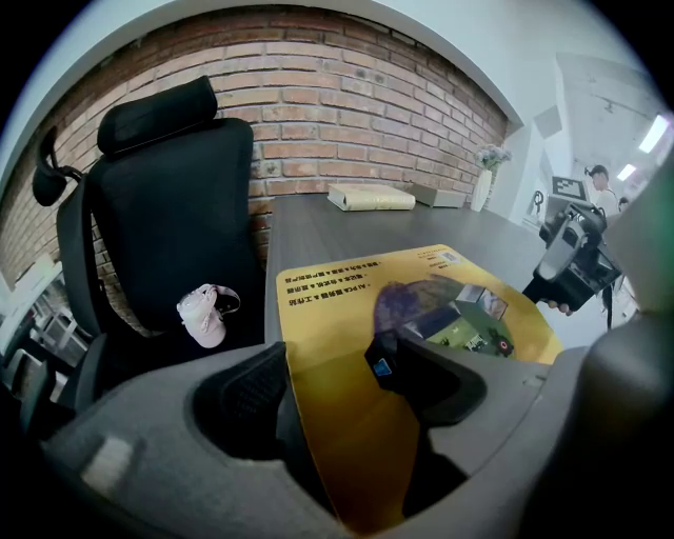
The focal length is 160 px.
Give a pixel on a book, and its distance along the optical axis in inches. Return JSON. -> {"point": [370, 197], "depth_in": 15.0}
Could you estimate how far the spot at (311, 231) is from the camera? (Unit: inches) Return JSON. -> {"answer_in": 11.0}
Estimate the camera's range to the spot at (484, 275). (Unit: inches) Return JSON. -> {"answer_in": 7.7}
